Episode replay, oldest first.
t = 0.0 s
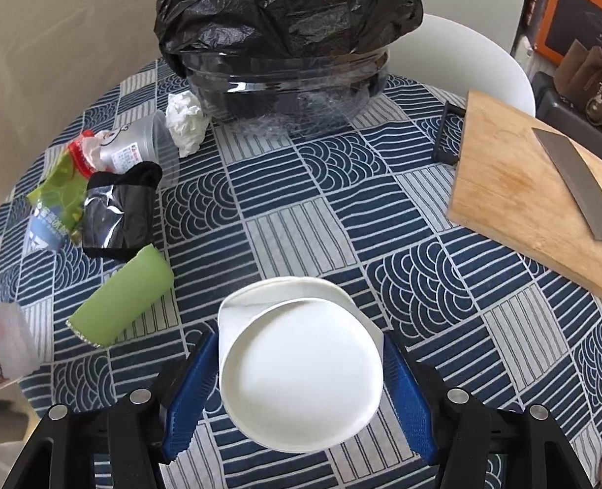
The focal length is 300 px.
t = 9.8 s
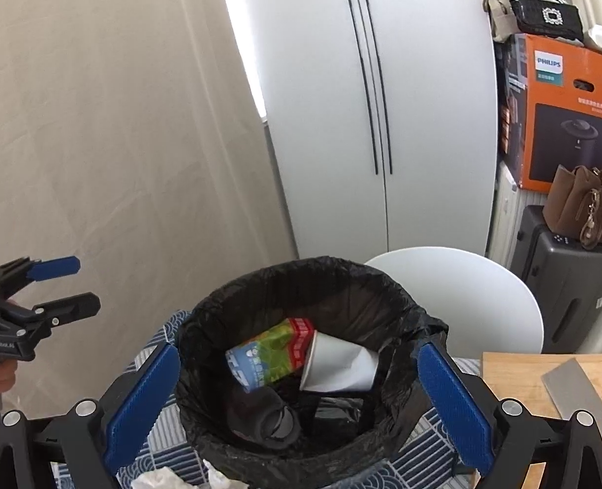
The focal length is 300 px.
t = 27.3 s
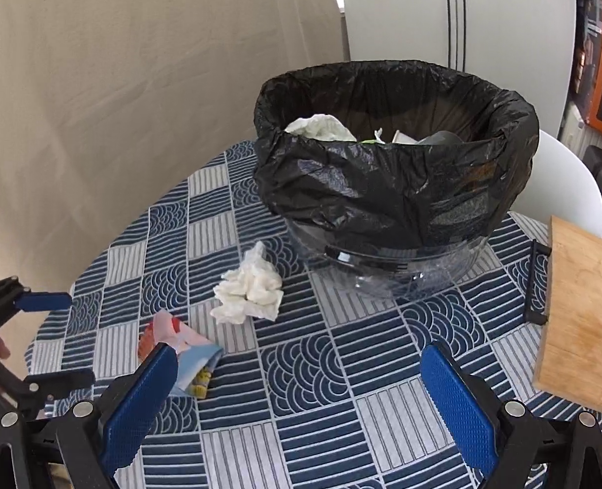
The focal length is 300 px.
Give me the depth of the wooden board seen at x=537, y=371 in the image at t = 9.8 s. 30.7 cm
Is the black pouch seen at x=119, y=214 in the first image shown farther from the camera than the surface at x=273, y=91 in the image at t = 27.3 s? no
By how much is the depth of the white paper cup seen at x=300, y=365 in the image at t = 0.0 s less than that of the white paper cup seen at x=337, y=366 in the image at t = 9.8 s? 25.5 cm
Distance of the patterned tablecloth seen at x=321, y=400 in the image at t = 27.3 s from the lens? 24.4 cm
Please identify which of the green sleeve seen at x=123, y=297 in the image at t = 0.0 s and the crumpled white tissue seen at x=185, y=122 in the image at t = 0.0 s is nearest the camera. the green sleeve
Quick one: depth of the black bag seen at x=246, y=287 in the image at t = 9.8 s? 35.2 cm
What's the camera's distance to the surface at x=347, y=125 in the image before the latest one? 119.2 cm
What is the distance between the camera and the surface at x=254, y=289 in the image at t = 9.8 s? 35.8 cm
